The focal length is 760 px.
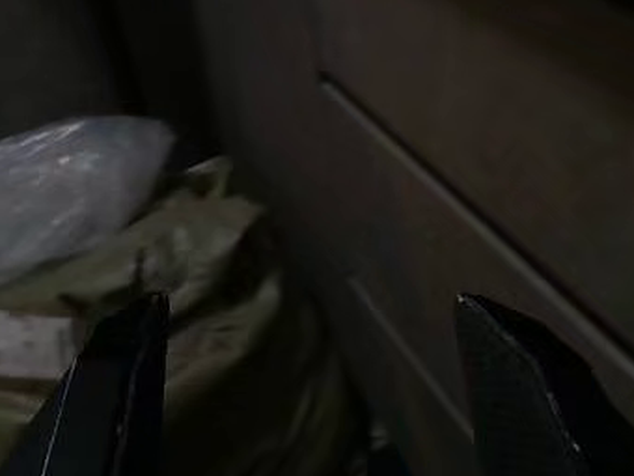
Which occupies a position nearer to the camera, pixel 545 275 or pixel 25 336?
pixel 545 275

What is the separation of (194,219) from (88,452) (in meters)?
0.80

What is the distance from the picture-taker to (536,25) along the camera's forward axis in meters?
0.35

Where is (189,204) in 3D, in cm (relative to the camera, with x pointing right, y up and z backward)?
(-15.2, 4.1, -89.5)

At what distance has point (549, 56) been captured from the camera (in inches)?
14.01

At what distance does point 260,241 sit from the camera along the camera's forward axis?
2.925ft

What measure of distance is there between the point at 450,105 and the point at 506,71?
71 millimetres

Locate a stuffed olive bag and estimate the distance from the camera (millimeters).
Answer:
(211,398), 787 millimeters

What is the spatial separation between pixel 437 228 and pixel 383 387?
0.37 m

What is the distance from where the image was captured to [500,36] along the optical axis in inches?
15.18

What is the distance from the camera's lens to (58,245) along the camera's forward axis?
867 millimetres

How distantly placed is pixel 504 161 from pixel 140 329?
0.36 meters

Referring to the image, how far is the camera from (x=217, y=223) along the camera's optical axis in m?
0.86

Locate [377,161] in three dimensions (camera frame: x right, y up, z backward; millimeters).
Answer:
(47, 61, -604)

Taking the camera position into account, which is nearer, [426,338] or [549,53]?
[549,53]

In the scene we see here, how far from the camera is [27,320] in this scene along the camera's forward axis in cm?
73.6

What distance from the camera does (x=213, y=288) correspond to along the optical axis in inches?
32.84

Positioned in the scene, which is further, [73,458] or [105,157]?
[105,157]
